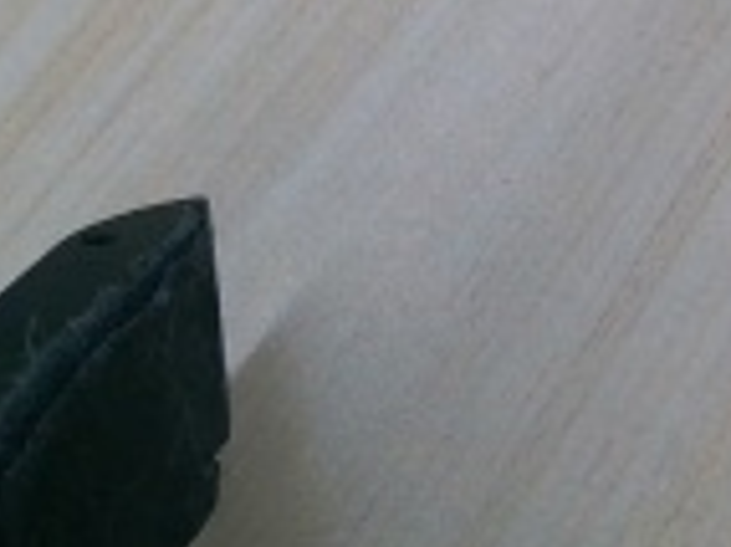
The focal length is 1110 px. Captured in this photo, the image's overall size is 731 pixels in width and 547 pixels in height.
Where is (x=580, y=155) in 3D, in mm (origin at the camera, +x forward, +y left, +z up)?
(116, -23, 13)

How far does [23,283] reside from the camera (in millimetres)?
78

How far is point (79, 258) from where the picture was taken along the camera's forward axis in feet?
0.27

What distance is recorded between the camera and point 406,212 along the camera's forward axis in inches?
4.58

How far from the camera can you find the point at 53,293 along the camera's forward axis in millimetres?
76

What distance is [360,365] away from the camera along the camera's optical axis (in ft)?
0.36

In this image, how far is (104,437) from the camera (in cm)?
7.3

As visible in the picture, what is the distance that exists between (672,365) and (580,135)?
0.089ft

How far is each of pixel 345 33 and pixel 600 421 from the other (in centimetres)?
5.3

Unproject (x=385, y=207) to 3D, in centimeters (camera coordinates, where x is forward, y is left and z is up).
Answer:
(11.7, -0.3, 0.7)

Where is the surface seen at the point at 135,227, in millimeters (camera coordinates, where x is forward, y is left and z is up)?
(86, 16, 4)

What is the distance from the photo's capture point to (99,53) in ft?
0.43

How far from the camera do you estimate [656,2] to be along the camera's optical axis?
12.2cm

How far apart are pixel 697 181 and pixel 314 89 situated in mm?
43

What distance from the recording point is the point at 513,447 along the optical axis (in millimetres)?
105
